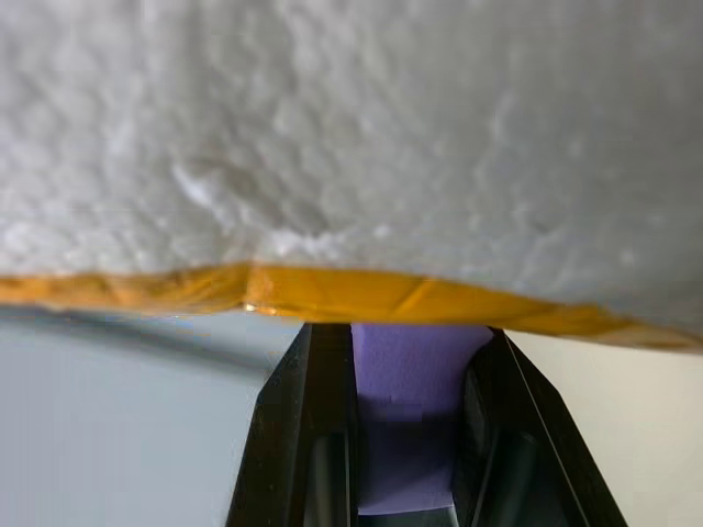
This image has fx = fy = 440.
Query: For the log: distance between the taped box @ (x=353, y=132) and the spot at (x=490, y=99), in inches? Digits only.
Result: 0.6
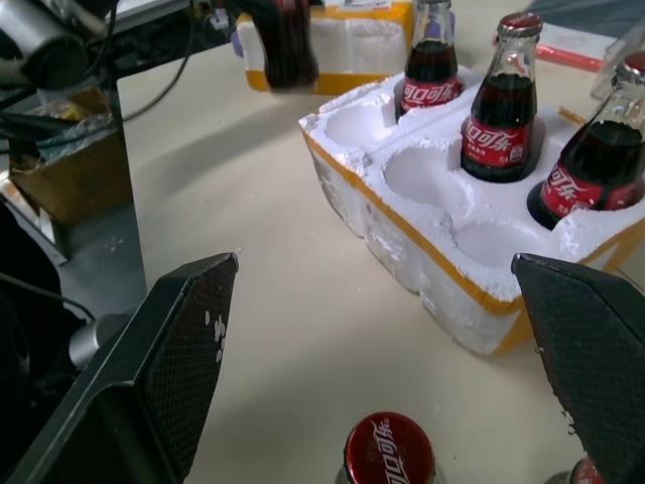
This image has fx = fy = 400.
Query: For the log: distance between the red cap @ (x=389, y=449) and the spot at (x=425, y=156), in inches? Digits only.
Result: 9.5
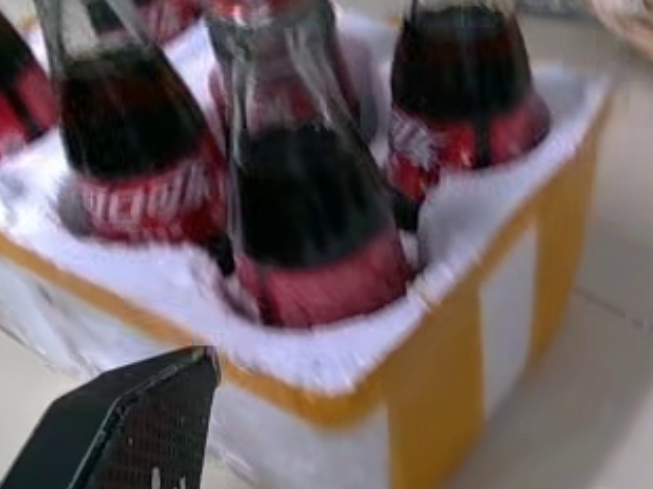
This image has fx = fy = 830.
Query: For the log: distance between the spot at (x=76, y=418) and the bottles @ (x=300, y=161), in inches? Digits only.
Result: 5.9
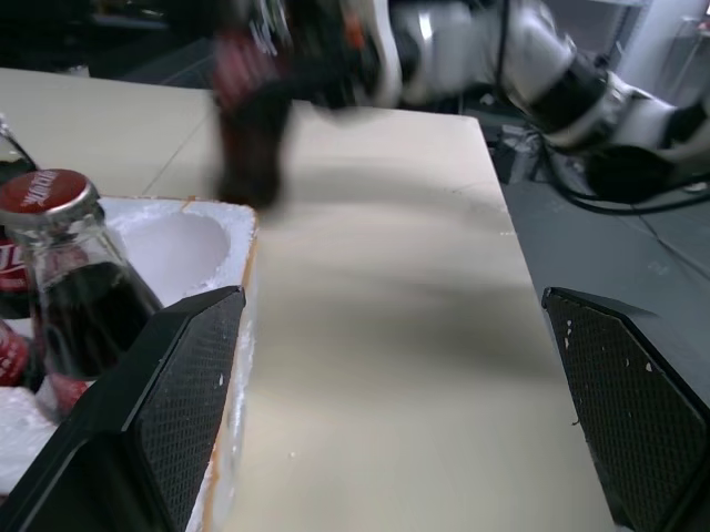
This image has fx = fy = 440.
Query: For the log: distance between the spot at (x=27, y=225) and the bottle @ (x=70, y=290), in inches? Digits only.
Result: 1.1
